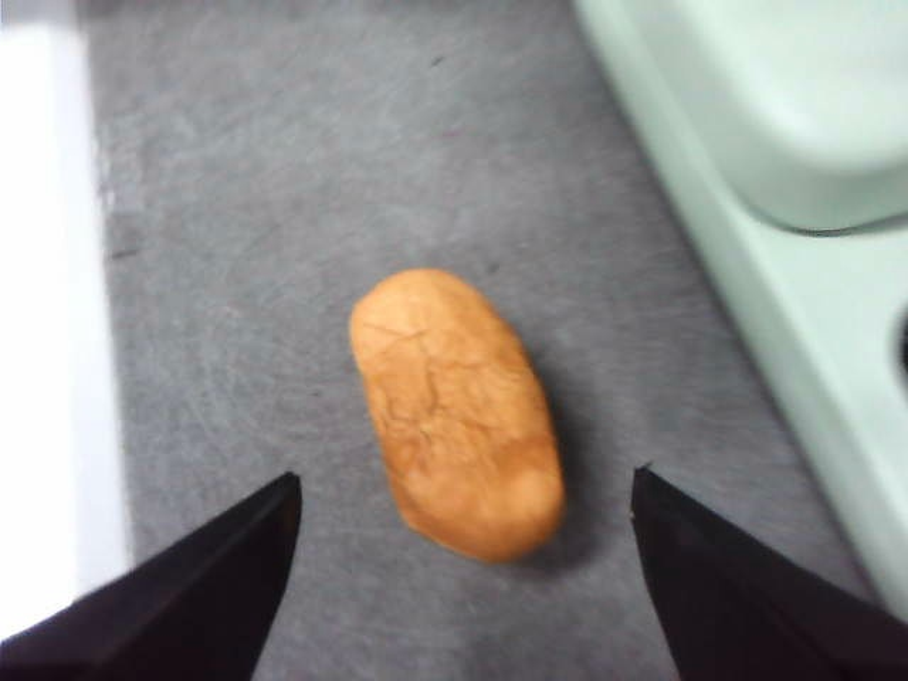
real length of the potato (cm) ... 8.9
